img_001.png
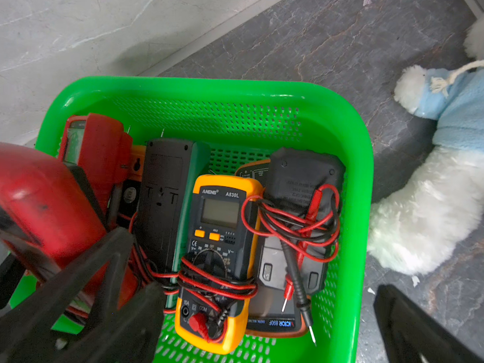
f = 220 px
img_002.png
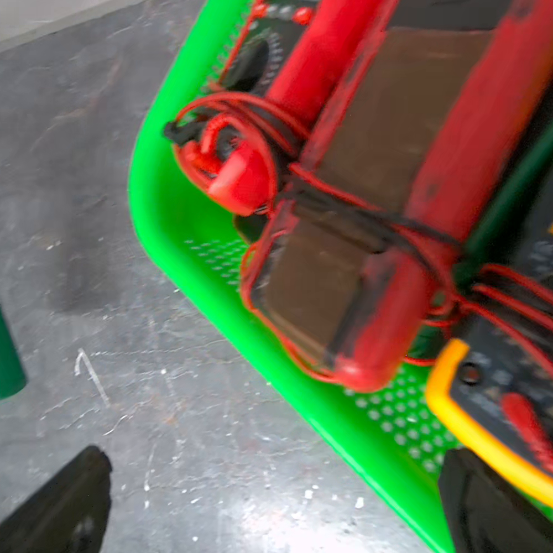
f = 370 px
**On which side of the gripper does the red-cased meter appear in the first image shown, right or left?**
Left

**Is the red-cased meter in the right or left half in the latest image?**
Right

